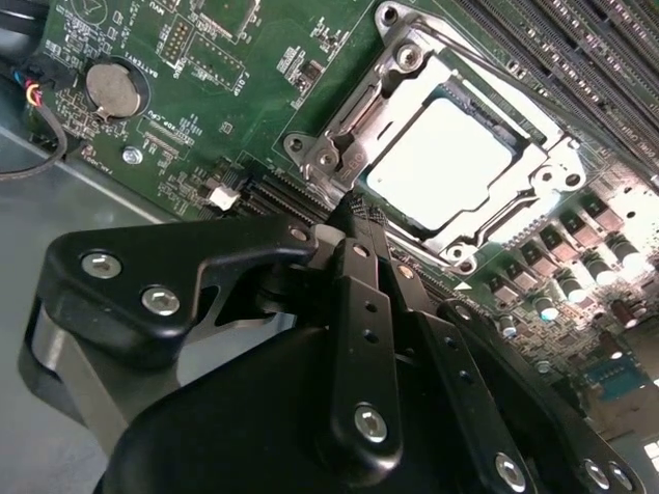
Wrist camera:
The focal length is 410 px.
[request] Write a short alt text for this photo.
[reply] A black robotic gripper reaches over a green circuit board with a bright, shiny metal square in a frame.
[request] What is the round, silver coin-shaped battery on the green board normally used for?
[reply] It keeps the board's clock and settings powered when the main power is off.
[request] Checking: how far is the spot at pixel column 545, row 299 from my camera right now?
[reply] 19.3 cm.
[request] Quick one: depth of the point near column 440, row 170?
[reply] 15.4 cm.
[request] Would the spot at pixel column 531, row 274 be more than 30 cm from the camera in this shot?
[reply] No.
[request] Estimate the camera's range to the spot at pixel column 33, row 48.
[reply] 16.3 cm.
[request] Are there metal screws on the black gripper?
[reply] Yes, several silver screws can be seen on the black gripper's links.
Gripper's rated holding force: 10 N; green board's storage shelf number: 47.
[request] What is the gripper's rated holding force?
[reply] 10 N
